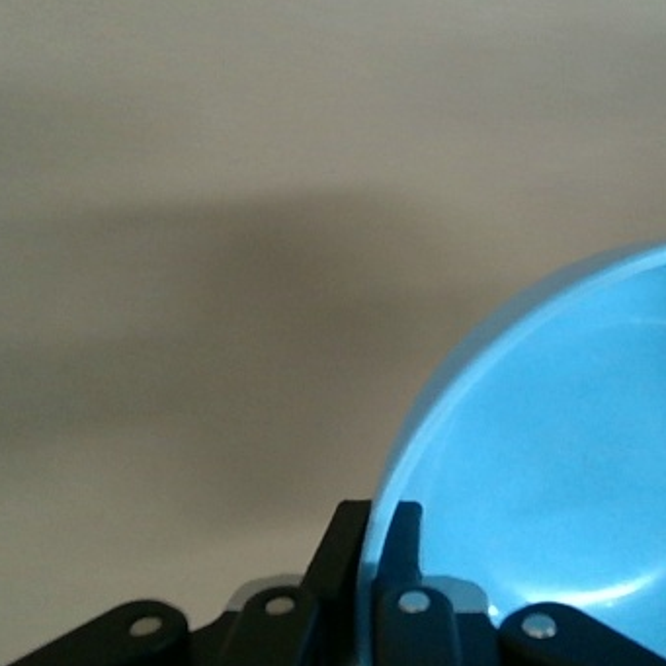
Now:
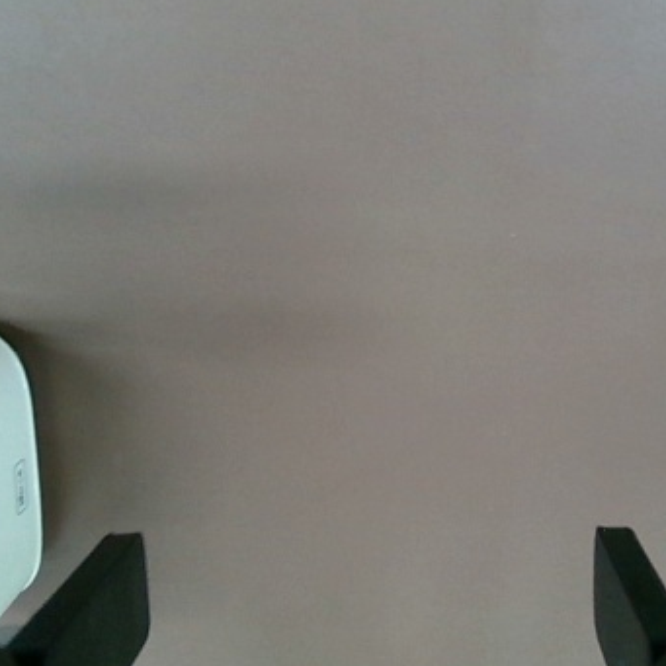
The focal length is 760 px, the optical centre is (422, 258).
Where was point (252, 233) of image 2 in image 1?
[67, 369]
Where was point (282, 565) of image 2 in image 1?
out of view
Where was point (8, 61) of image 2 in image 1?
out of view
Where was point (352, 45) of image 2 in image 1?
out of view
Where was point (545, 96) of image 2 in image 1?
[598, 70]
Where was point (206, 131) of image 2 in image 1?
out of view
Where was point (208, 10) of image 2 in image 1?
out of view
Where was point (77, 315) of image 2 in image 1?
out of view
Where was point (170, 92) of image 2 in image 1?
out of view
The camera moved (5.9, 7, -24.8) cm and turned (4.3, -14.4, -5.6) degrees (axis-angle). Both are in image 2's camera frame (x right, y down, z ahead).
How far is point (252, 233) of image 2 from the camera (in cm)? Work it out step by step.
Match in image 1: (67, 369)
Lens distortion: small
Without the rotation = (67, 369) rotated by (-4.3, 14.4, 5.6) degrees = (265, 393)
Shift in y = 393 - 233 = 160 px
Pixels from centre = 393 - 258 = 135 px
Depth = (focal length × move down - pixels from centre × move ahead) / shift = (760 × 7 - 135 × (-24.8)) / 160 = (5320 - (-3348)) / 160 = 8668 / 160 = 54.2 cm
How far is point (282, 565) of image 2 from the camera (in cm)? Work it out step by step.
Match in image 1: out of view, so can't triangulate
Estimated depth ≈ 60.6 cm
